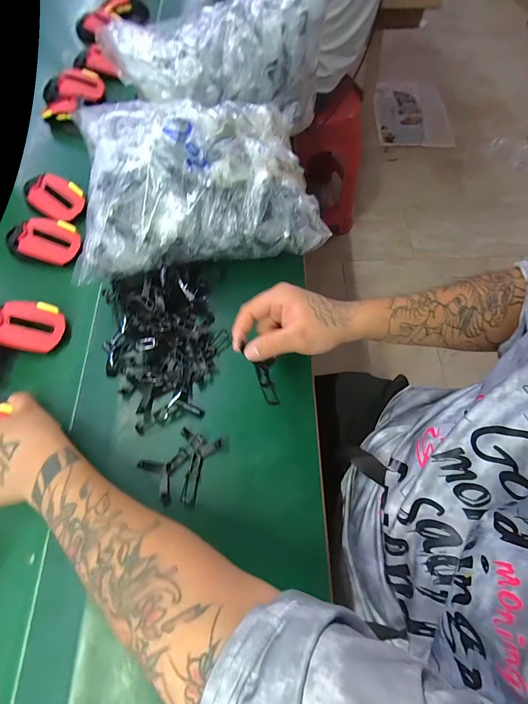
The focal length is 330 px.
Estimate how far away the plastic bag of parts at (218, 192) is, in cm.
45.0
